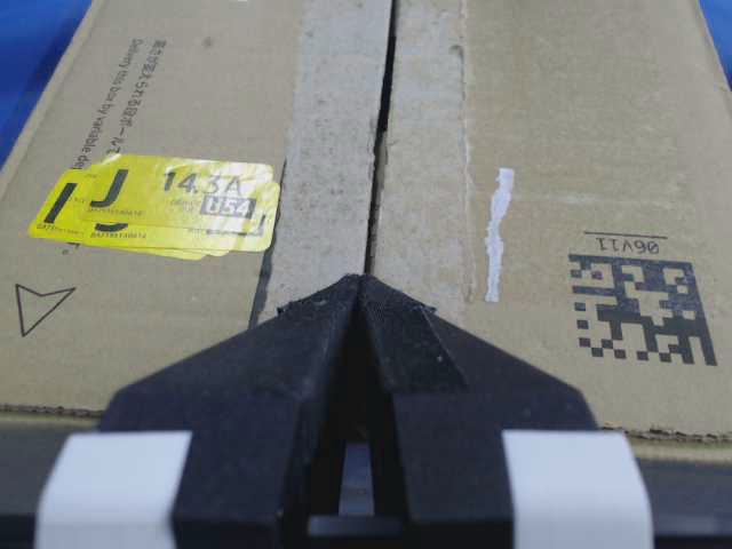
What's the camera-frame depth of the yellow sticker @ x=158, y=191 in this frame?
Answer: 19.8cm
